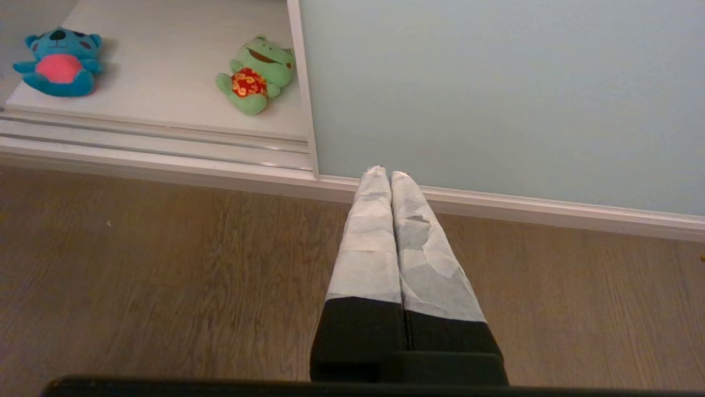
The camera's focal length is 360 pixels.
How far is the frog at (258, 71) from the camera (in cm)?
75.9
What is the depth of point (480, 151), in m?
0.573
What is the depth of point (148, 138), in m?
0.732
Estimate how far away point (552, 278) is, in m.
0.710
